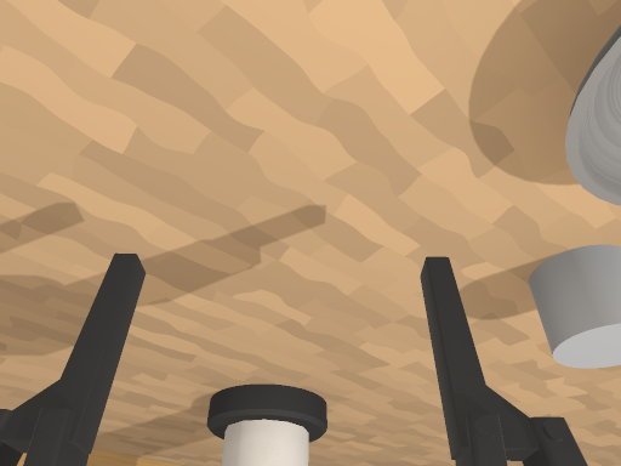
[request] need distance the cylinder at (581, 305) to the surface at (166, 64)
(a) 37 centimetres
(b) 17 centimetres
[reply] b
[request] How far away does the cylinder at (581, 305) sit from the point where this was shot?
(a) 18 centimetres
(b) 30 centimetres
(c) 49 centimetres
[reply] a
[request] If you measured from the camera, how much farther would the surface at (180, 316) be than the surface at (107, 210)?
(a) 7 centimetres
(b) 16 centimetres
(c) 10 centimetres
[reply] a
[request] Is the surface at (44, 369) more in the foreground than the surface at (56, 287)?
(a) Yes
(b) No
[reply] b
[request] need distance the surface at (107, 210) to the surface at (44, 369)
(a) 28 centimetres
(b) 19 centimetres
[reply] b
[request] From where this photo was taken, how far away is the surface at (405, 34)?
(a) 12 centimetres
(b) 7 centimetres
[reply] a
[request] Less than 23 centimetres from the camera: is that where the surface at (35, 45) is?
(a) No
(b) Yes
[reply] b
